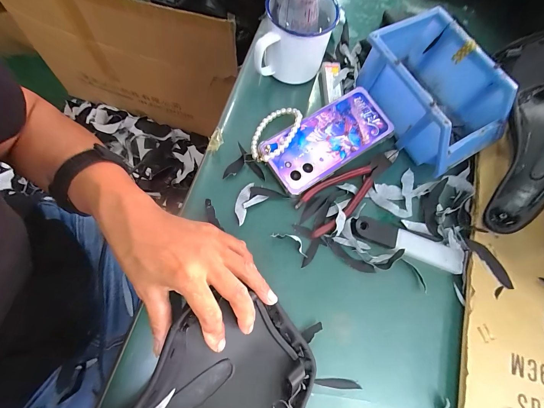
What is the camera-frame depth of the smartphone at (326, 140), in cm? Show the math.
Edges: (274, 173), (379, 106)
Real size across the view ~ 15.3 cm
Apparent size = sqrt((379 - 274)**2 + (173 - 106)**2) = 125 px
Focal length ~ 260 px
Distance from the camera = focal length * real size / apparent size = 260 * 15.3 / 125 = 31.8 cm
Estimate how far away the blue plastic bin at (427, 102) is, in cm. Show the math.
Edges: (376, 30), (487, 146)
Real size across the view ~ 20.2 cm
Apparent size = sqrt((487 - 376)**2 + (146 - 30)**2) = 161 px
Distance from the camera = focal length * real size / apparent size = 260 * 20.2 / 161 = 32.6 cm
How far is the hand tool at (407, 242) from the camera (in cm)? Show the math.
Edges: (351, 223), (464, 265)
Real size across the view ~ 13.7 cm
Apparent size = sqrt((464 - 351)**2 + (265 - 223)**2) = 121 px
Distance from the camera = focal length * real size / apparent size = 260 * 13.7 / 121 = 29.4 cm
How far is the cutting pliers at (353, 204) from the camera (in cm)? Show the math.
Edges: (295, 207), (398, 153)
Real size across the view ~ 14.1 cm
Apparent size = sqrt((398 - 295)**2 + (207 - 153)**2) = 116 px
Distance from the camera = focal length * real size / apparent size = 260 * 14.1 / 116 = 31.6 cm
